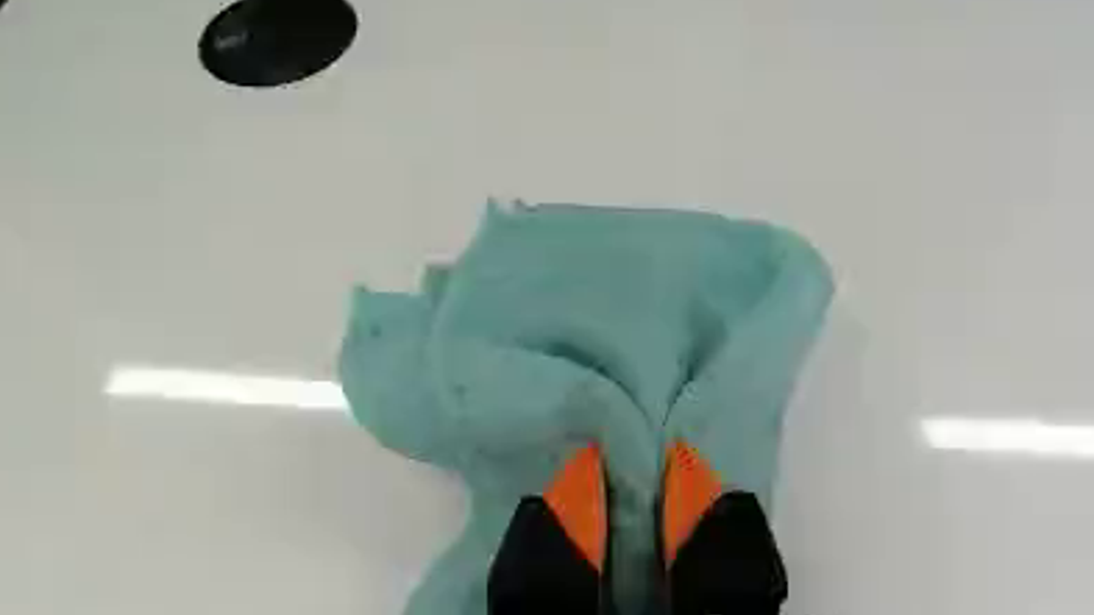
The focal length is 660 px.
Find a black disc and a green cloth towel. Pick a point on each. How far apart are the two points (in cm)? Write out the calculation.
Black disc: at (279, 37), depth ≈ 38.2 cm
Green cloth towel: at (624, 329), depth ≈ 21.7 cm
Difference in the image plane ≈ 26.9 cm
Depth difference = 38.2 - 21.7 = 16.5 cm
Total distance = sqrt(difference in the image plane^2 + depth difference^2) = sqrt(26.9^2 + 16.5^2) = 31.6 cm
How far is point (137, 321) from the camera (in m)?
0.294
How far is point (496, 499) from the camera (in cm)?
19.6
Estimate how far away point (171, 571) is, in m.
0.242
